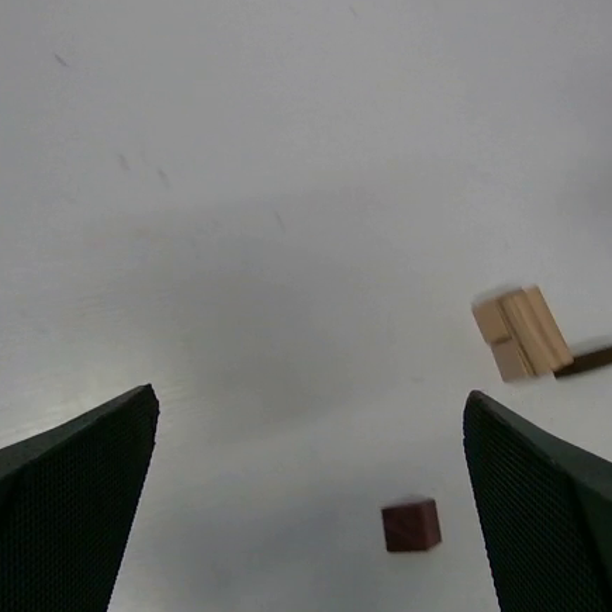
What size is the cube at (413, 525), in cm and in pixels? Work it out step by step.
Actual span: about 3.7 cm
Opposite edges: (385, 530), (438, 522)
Span in pixels = sqrt((438 - 385)^2 + (530 - 522)^2) = 54 px
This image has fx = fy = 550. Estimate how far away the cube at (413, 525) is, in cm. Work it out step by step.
Depth = focal length * actual span / span in pixels = 550 * 3.7 / 54 = 37.7 cm
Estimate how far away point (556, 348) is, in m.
0.386
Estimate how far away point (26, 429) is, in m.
0.331
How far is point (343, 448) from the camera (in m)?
0.377
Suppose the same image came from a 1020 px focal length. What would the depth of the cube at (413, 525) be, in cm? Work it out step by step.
Depth = focal length * actual span / span in pixels = 1020 * 3.7 / 54 = 69.9 cm
